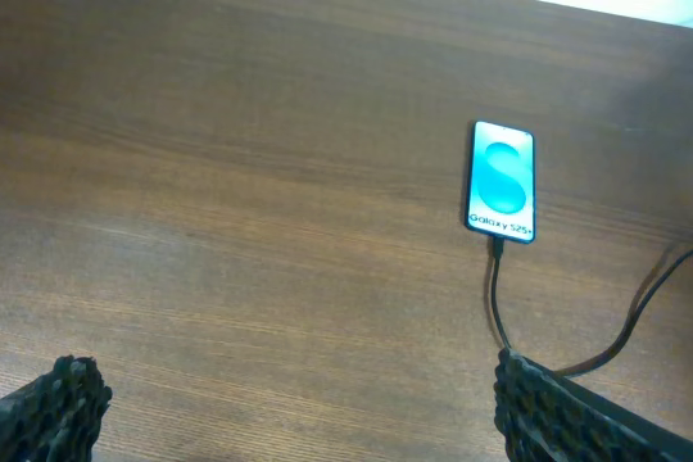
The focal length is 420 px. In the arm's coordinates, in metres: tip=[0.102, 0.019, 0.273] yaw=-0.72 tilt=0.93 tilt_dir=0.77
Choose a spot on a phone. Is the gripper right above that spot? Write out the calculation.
Phone: pixel (501, 217)
Spot straight below the gripper: (266, 426)
Offset right in the image ≈ 0.247 m
Offset up in the image ≈ 0.210 m
Image right, in the arm's axes = (cos(yaw), sin(yaw)) = (cos(-0.72), sin(-0.72)) = (0.752, -0.659)
Image up, in the arm's axes = (-sin(yaw), cos(yaw)) = (0.659, 0.752)
Move = offset right × image right + offset up × image up = 0.247 × (0.752, -0.659) + 0.210 × (0.659, 0.752) = (0.324, -0.005) m
Target = tip + move = (0.102, 0.019) + (0.324, -0.005) = (0.426, 0.014) m
Length of the move = √(0.324² + (-0.005)²) = 0.324 m
Lined up (within 0.02 m)? 0.324 ≥ 0.02, so no
